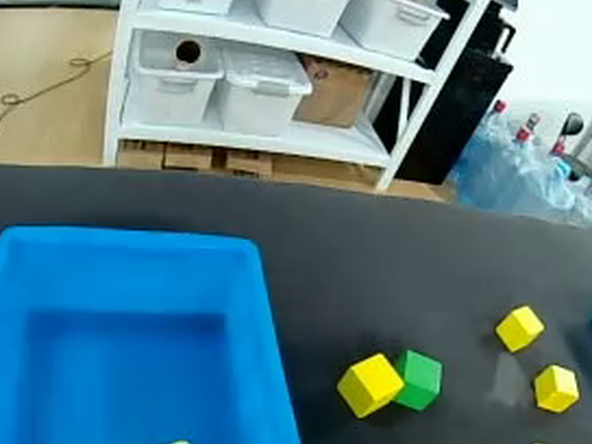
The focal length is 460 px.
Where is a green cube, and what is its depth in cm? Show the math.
Pixel: (421, 373)
Opposite edges: (418, 353), (418, 410)
Size in pixels = 410 − 353 = 57 px
Real size ≈ 4.3 cm
Depth = focal length × real size / size in pixels = 460 × 4.3 / 57 = 34.7 cm
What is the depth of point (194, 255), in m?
0.276
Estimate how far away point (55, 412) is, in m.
0.227
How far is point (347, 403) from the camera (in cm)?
32.4
